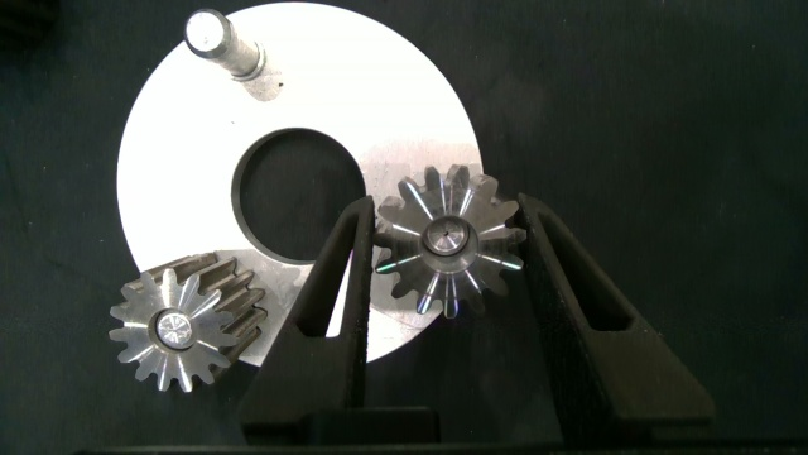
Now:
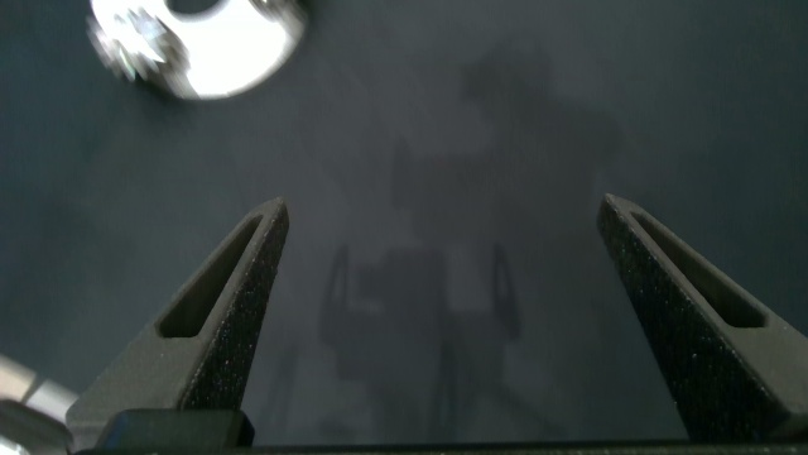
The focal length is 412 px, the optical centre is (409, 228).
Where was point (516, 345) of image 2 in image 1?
out of view
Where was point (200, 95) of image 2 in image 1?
hidden
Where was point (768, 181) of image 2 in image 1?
out of view
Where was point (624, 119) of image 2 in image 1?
out of view
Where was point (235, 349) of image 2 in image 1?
on the gripper
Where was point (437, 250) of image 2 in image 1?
out of view
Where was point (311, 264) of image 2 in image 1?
out of view
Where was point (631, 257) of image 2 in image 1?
on the gripper
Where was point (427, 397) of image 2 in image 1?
out of view
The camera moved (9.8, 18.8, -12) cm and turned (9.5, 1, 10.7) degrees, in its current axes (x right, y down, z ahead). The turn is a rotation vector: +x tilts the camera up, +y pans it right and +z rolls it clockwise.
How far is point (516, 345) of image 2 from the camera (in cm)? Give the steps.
In image 1: out of view, so can't triangulate
Depth by eye ≈ 26.1 cm
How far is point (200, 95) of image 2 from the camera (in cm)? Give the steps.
In image 1: hidden, so can't triangulate
Depth by eye ≈ 27.6 cm
